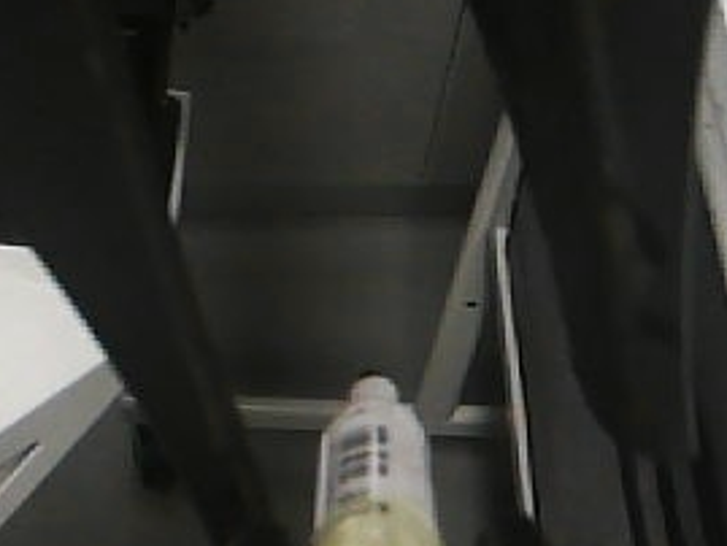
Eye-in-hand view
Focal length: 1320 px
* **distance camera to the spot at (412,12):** 117.3 centimeters
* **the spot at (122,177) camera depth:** 12.2 centimeters
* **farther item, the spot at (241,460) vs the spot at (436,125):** The spot at (436,125)
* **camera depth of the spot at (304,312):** 138.2 centimeters
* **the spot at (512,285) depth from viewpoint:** 91.7 centimeters
